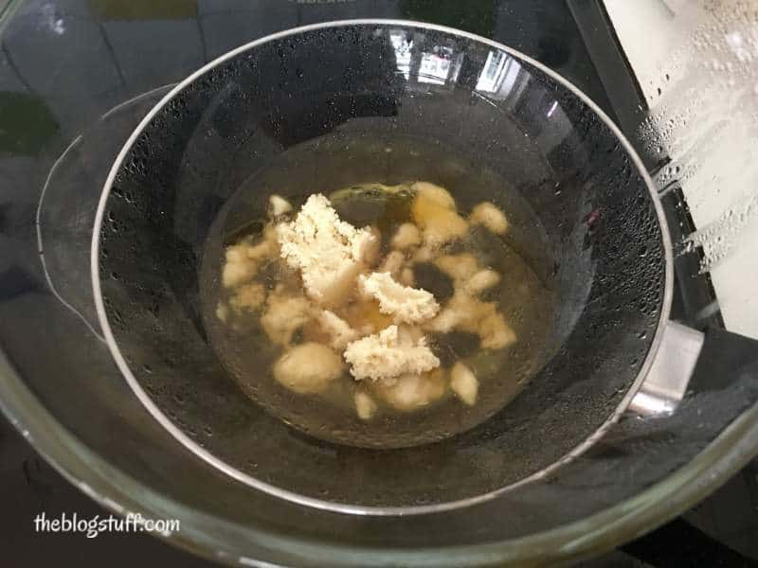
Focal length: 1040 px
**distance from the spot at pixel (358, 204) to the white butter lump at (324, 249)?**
3.4 centimetres.

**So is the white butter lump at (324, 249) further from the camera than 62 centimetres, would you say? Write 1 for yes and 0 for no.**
0

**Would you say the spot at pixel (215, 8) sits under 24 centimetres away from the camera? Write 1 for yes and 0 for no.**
0

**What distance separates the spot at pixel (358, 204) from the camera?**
37.6 centimetres.

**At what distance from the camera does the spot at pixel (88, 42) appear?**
35.1 centimetres.

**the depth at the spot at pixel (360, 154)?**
38.6 centimetres.

